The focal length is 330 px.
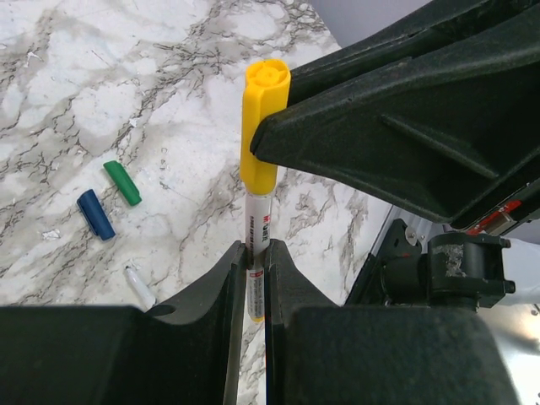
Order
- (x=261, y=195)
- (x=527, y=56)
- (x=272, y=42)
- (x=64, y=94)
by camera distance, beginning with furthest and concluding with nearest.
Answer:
(x=272, y=42) → (x=64, y=94) → (x=261, y=195) → (x=527, y=56)

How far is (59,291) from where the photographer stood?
24.4 cm

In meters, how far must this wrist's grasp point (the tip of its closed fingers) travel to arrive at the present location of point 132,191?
0.178

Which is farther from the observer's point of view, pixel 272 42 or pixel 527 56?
pixel 272 42

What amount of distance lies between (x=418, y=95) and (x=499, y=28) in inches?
1.00

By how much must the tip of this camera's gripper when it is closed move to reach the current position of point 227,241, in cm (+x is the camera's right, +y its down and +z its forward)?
(-3.9, 1.7, 18.6)

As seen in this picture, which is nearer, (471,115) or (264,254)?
(471,115)

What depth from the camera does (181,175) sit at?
0.323m

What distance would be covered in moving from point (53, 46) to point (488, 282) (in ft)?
1.511

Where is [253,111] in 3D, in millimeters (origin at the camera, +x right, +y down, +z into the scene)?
(-5, -26, 89)

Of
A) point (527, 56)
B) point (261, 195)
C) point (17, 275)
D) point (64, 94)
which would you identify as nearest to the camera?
point (527, 56)

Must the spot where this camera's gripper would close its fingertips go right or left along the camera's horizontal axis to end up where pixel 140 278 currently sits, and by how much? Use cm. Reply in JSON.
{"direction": "left", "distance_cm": 10.2}

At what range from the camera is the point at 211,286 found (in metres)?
0.092

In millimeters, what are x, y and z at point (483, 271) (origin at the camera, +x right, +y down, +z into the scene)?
(216, 66, 336)

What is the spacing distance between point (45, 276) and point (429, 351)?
0.921 ft

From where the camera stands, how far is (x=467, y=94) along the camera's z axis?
0.093 meters

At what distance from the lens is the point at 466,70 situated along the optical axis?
8.2cm

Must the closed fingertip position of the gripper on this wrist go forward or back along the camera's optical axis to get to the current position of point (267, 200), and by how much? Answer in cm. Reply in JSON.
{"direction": "back", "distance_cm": 3.1}

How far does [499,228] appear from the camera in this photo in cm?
11.7

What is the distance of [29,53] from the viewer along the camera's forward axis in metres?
0.270

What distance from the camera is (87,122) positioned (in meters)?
0.283

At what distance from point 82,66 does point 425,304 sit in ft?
1.449

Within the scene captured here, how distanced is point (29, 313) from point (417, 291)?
1.407 ft

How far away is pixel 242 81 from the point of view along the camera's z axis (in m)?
0.397

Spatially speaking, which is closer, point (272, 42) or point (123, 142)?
point (123, 142)

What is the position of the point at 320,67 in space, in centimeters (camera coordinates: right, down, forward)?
(1.4, -4.0, 9.5)

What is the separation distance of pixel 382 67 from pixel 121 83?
11.45 inches
